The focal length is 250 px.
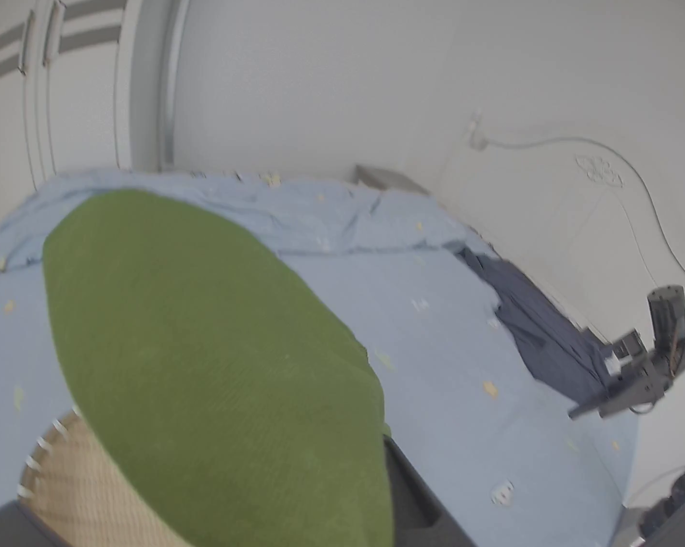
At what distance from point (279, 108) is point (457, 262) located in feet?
4.119

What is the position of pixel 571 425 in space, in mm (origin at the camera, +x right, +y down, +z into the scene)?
(512, 325, 358)

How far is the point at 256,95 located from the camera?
46.52 inches

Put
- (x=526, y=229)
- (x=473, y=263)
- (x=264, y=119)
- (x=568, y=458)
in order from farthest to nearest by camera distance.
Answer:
(x=264, y=119) > (x=526, y=229) > (x=473, y=263) > (x=568, y=458)

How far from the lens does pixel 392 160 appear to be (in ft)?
5.741

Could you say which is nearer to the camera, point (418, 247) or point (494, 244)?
point (418, 247)

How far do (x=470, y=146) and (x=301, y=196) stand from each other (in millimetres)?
1046

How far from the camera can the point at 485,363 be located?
1.508 ft

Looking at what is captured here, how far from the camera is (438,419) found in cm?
33.4

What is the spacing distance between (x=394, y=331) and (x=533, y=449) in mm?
356

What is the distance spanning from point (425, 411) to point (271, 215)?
547 mm

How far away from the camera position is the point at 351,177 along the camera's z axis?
5.603ft

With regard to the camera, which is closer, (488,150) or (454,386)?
(454,386)

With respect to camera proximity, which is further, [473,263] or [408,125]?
[408,125]

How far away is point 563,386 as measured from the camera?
1.466 ft

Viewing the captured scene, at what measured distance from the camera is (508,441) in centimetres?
31.6

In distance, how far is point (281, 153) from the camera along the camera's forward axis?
1.444 meters

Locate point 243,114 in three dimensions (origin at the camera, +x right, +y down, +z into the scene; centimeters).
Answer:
(-54.8, -88.0, 122.2)

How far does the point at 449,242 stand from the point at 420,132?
1.141 metres

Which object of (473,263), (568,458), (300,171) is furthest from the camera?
(300,171)

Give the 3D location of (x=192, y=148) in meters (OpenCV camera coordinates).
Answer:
(-0.840, -0.714, 1.229)

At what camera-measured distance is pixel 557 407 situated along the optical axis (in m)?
0.395

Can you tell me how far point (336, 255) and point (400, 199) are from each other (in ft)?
1.513
